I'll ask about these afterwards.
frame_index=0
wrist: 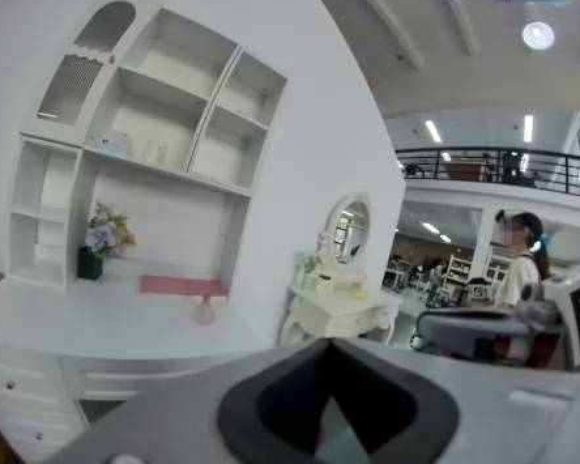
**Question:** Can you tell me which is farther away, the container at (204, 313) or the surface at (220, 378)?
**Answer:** container at (204, 313)

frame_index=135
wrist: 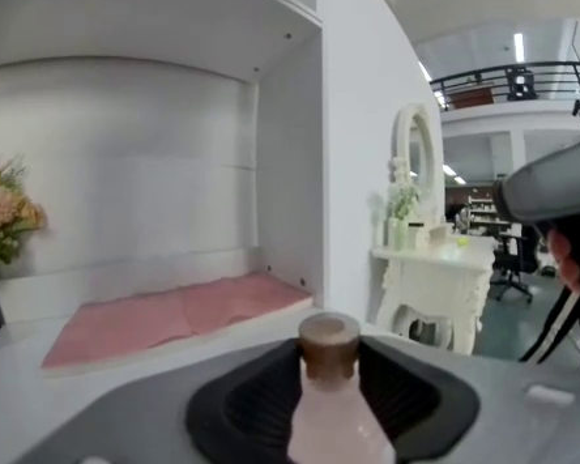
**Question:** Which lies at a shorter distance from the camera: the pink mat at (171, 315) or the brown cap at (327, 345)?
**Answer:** brown cap

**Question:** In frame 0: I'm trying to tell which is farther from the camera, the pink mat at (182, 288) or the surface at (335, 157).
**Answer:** surface at (335, 157)

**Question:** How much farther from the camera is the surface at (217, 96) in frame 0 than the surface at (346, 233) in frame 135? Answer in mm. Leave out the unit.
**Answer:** 175

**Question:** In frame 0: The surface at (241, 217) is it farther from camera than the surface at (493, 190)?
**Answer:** nope

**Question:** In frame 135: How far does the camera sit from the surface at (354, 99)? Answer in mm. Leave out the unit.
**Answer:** 627

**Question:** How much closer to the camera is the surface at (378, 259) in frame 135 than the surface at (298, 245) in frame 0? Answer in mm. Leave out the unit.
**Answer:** 650

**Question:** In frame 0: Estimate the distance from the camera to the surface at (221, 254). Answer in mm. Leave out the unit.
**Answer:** 1175

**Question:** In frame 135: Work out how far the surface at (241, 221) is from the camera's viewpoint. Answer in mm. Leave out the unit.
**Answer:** 450

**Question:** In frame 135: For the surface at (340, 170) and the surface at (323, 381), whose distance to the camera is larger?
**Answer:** surface at (340, 170)

